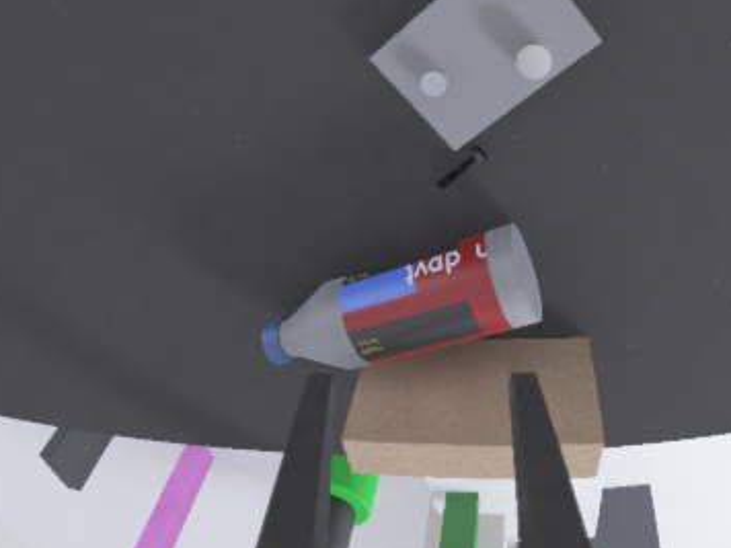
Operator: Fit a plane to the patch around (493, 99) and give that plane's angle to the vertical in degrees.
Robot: 90 degrees.
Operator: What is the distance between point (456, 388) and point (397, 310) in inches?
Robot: 3 inches.
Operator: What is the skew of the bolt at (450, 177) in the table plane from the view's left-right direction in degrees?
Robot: 48 degrees.
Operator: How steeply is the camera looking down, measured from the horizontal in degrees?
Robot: 53 degrees.
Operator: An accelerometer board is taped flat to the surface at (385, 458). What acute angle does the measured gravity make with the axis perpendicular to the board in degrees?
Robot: 0 degrees.
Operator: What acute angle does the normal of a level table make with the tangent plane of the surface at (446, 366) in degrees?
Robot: 0 degrees.
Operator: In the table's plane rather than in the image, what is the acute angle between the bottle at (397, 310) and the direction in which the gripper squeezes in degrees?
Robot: 24 degrees.
